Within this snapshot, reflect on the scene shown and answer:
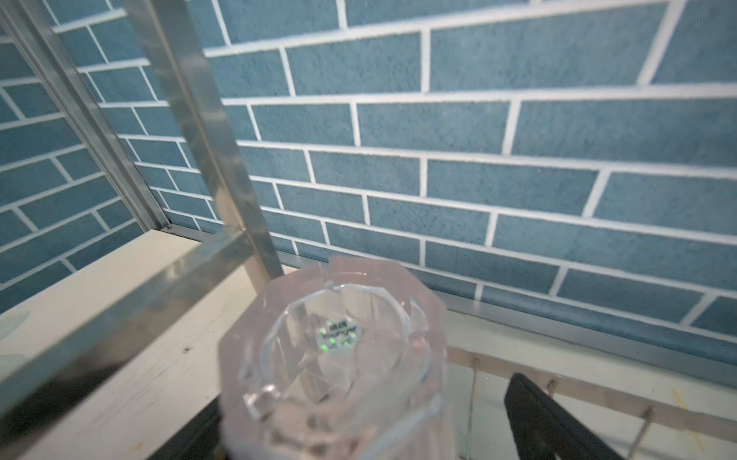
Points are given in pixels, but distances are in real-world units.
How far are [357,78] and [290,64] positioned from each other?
66 mm

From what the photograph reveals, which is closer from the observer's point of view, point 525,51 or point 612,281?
point 525,51

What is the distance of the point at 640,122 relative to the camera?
156 mm

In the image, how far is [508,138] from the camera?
7.45 inches

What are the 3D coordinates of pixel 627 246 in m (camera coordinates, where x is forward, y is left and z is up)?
(0.195, -0.190, -0.004)

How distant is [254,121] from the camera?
0.278 m

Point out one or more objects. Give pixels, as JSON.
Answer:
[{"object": "clear tumbler", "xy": [339, 358]}]

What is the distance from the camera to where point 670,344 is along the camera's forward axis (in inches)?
8.70

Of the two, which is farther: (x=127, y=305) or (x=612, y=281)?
(x=612, y=281)

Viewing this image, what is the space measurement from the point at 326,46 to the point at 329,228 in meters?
0.175

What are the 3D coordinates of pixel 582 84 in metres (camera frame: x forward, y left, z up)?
(0.157, -0.126, 0.089)

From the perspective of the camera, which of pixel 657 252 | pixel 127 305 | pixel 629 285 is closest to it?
pixel 127 305

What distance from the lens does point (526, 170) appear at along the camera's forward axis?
0.642 ft

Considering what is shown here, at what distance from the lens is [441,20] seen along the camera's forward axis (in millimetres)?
168

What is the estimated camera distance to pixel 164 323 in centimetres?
8.5

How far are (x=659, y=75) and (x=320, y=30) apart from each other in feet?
0.716

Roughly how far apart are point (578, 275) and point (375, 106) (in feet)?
0.720

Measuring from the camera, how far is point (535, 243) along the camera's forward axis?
22.3 centimetres
